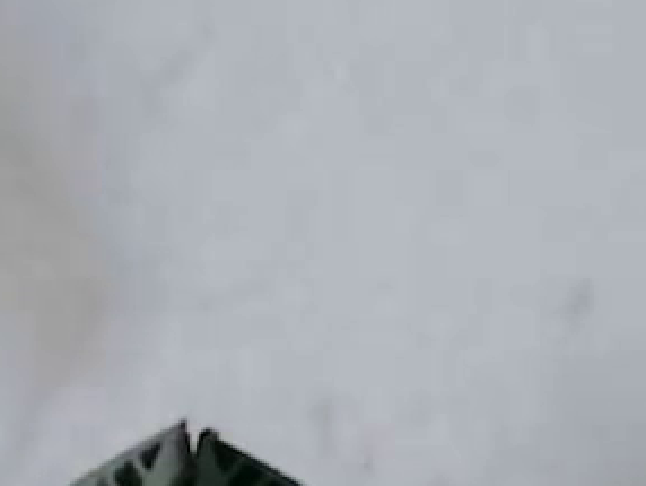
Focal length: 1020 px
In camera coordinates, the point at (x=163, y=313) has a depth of 0.17 m.
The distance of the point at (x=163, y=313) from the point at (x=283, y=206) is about 0.03 m.
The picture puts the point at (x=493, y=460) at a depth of 0.18 m.
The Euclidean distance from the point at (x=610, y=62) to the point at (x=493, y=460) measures 0.08 m.
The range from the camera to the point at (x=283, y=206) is 0.18 m.
